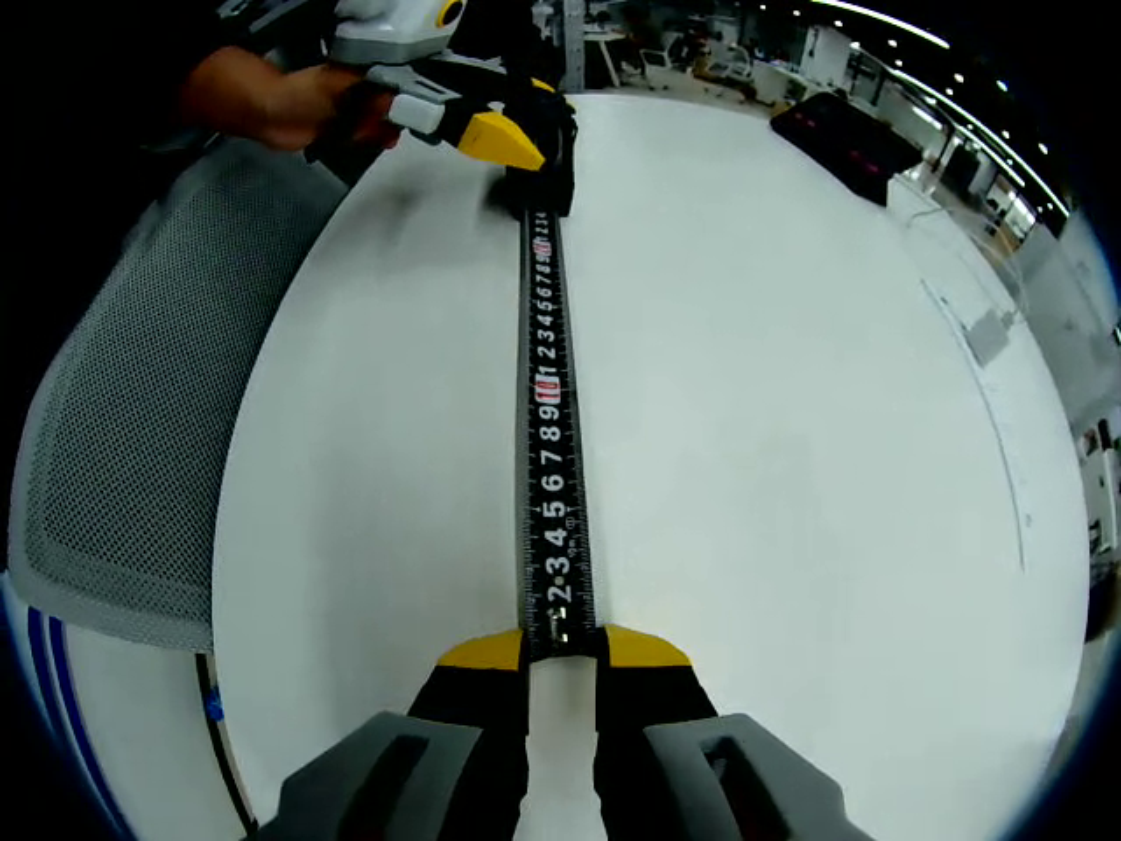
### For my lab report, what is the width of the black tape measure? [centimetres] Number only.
2.3

